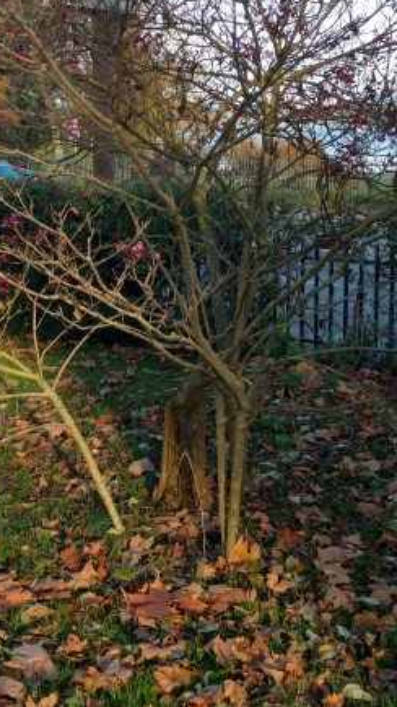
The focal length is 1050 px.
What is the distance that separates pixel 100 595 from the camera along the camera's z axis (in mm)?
4292

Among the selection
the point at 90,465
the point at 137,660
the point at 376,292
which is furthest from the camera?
the point at 376,292

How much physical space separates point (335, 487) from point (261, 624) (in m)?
1.47

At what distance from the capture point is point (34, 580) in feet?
14.5

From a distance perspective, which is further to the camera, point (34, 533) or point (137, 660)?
point (34, 533)

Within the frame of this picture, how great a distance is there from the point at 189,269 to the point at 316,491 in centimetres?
156

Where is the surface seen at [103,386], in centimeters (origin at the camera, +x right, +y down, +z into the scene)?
(-68, 24, 753)

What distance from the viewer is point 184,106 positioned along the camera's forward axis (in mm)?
4726

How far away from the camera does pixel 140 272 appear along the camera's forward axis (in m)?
8.19

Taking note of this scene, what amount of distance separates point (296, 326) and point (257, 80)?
4787mm

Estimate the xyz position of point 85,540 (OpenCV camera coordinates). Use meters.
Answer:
(-0.52, 0.85, 4.84)

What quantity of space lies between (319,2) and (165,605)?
8.44 ft

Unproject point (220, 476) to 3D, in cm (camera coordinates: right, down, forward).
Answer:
(9, 53, 459)

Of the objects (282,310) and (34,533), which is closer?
(34,533)

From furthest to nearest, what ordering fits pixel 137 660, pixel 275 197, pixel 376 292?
pixel 376 292 → pixel 275 197 → pixel 137 660

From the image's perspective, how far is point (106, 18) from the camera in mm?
4585

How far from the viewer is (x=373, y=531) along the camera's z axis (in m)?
4.83

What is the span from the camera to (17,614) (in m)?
4.12

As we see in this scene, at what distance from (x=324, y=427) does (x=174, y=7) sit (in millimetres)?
2800

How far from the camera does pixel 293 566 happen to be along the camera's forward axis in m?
4.45

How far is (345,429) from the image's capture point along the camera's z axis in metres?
6.29

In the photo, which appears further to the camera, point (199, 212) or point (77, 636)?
point (199, 212)

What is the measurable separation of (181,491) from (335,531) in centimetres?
78
